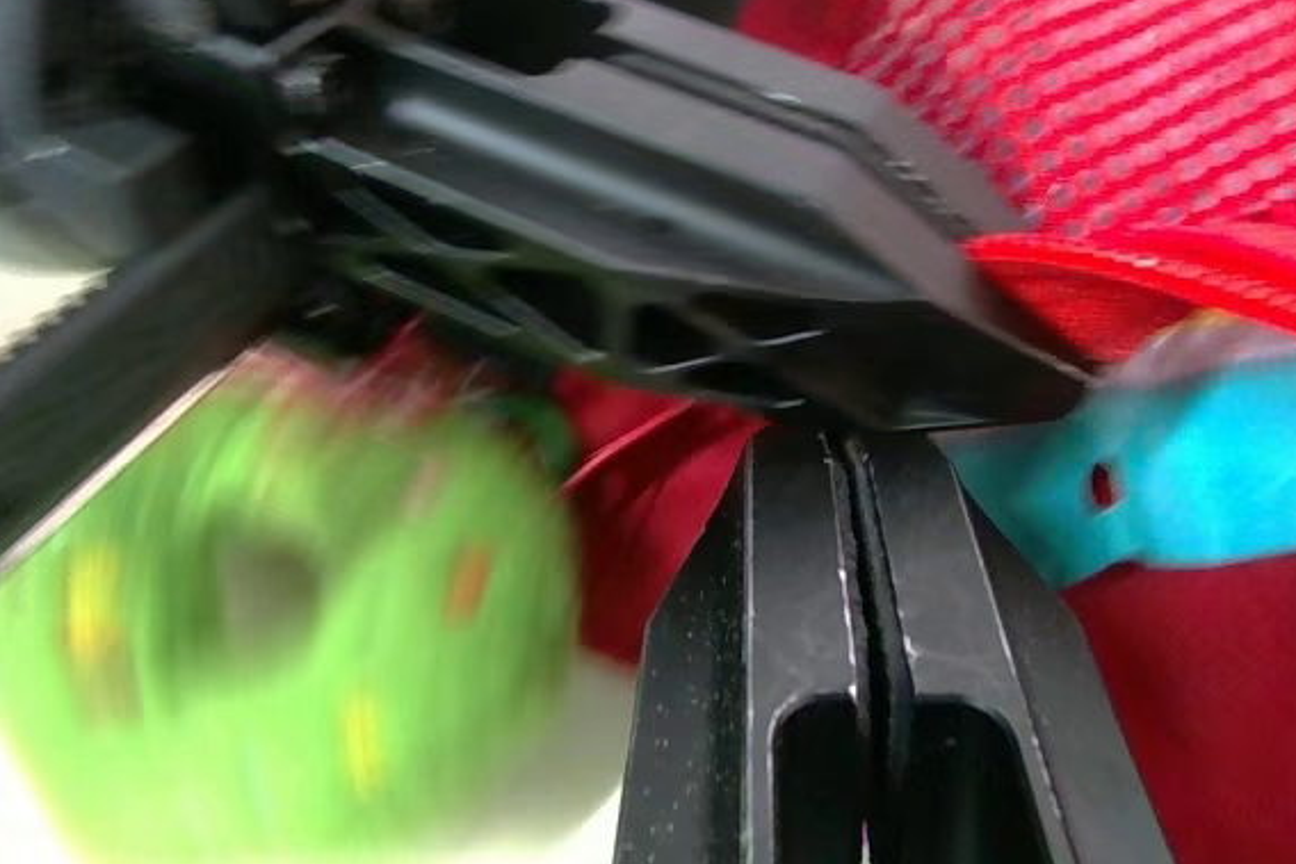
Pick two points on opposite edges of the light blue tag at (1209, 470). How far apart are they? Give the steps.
Physical span ≈ 2.1 cm
Endpoints: (1187, 331), (1225, 563)
Span in pixels = √((1225 − 1187)² + (563 − 331)²) = 235 px
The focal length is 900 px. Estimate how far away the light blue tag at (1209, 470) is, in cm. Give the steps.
Depth = focal length × physical span / span in pixels = 900 × 2.1 / 235 = 8.0 cm
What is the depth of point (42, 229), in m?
0.072
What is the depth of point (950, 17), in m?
0.105
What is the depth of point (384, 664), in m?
0.094
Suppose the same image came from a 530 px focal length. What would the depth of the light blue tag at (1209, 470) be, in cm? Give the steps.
Depth = focal length × physical span / span in pixels = 530 × 2.1 / 235 = 4.7 cm
